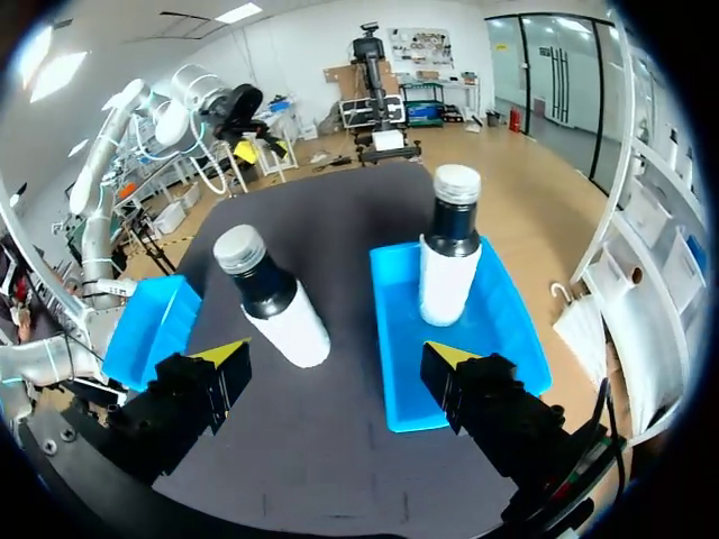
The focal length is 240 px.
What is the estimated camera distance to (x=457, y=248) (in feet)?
0.653

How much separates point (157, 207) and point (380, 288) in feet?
13.862

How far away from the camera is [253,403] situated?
259 mm

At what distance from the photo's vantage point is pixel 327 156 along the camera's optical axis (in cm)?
276.5

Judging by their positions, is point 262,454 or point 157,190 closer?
point 262,454

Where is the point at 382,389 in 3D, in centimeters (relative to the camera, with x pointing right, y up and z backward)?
(4.3, -15.1, -25.3)

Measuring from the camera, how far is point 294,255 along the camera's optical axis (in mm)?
450

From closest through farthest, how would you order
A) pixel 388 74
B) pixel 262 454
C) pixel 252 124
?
pixel 262 454, pixel 252 124, pixel 388 74

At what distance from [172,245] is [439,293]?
2714mm

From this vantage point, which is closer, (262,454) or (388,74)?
(262,454)

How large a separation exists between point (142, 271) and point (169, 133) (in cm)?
240.7

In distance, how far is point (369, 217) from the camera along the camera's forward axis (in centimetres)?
49.2

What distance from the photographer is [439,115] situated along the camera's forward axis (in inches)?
124.61

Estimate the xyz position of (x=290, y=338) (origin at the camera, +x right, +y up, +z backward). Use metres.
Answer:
(-0.058, -0.078, -0.233)

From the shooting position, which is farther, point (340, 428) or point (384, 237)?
point (384, 237)

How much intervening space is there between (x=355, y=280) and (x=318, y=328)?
0.132 meters

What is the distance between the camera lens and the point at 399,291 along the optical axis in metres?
0.345

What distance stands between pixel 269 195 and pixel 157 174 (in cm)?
282.2

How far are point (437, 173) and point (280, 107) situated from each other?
318.9cm

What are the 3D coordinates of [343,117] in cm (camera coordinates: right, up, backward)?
(-4.6, 214.0, -302.8)

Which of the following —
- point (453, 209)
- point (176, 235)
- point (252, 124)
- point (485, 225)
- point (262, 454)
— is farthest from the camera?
point (176, 235)

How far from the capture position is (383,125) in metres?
2.170

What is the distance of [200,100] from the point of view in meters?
0.326
